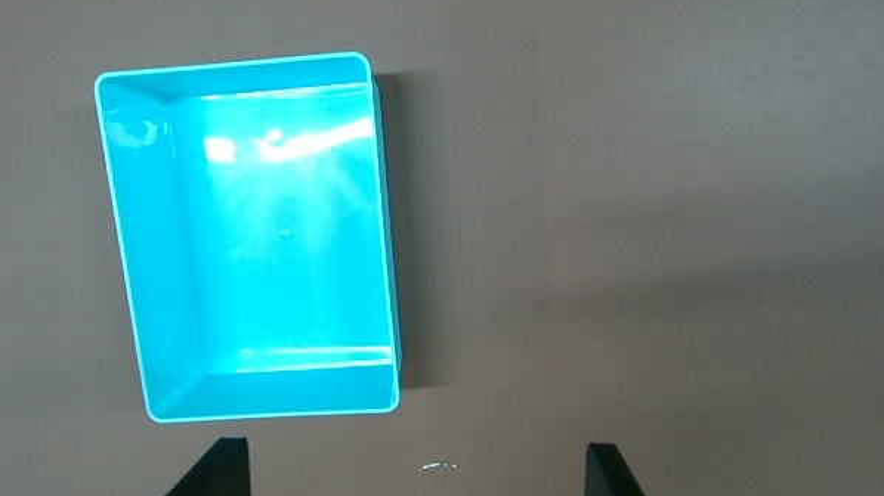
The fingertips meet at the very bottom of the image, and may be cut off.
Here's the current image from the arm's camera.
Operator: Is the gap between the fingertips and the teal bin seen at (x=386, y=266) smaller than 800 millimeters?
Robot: Yes
